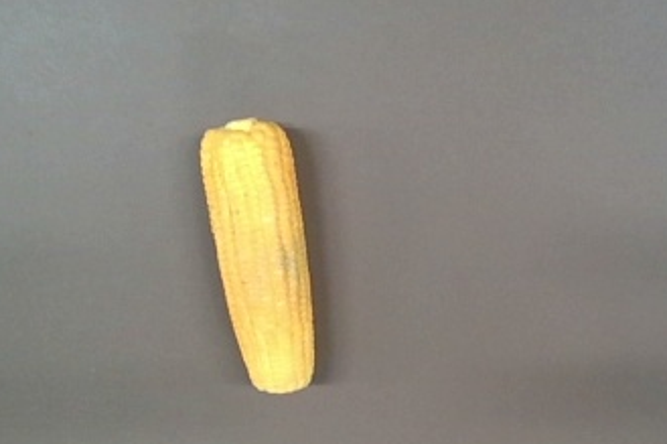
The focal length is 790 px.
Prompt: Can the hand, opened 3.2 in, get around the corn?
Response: Yes.

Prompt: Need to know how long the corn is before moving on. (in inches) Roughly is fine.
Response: 6

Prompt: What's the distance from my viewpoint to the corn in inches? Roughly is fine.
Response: 16

